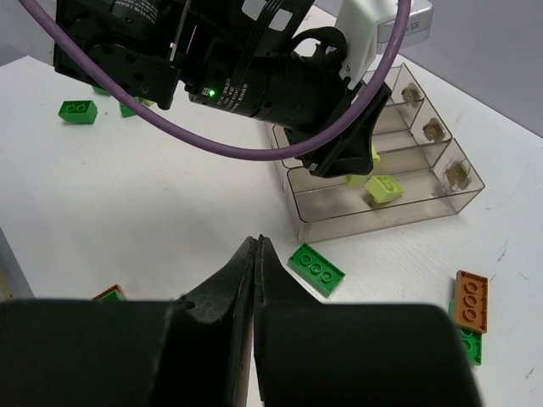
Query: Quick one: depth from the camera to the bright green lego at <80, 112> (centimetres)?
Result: 52.8 centimetres.
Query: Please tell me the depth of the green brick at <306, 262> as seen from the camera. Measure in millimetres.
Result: 410 millimetres.
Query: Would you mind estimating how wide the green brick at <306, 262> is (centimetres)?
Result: 3.6 centimetres.
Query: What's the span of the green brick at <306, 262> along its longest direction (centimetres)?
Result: 6.4 centimetres.
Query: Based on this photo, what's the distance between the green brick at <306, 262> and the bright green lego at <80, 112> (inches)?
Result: 17.0 inches.
